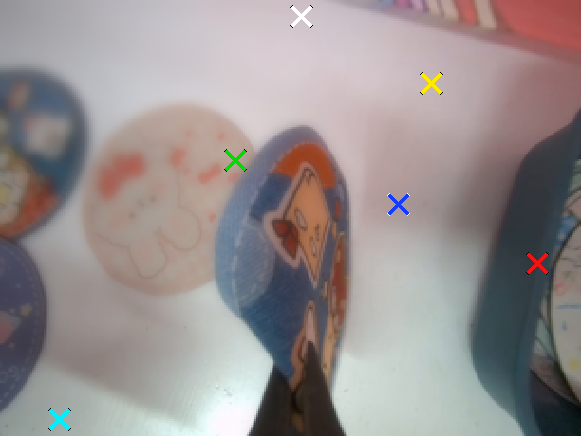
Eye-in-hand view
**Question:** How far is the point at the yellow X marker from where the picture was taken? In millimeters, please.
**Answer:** ~247 millimetres.

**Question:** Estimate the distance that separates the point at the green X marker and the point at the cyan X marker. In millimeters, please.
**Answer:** ~265 millimetres.

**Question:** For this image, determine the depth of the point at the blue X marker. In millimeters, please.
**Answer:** ~229 millimetres.

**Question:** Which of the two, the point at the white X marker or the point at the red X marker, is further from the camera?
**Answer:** The point at the white X marker.

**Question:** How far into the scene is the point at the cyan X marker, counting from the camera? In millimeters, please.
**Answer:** ~222 millimetres.

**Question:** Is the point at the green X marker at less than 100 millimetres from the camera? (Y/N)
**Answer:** N.

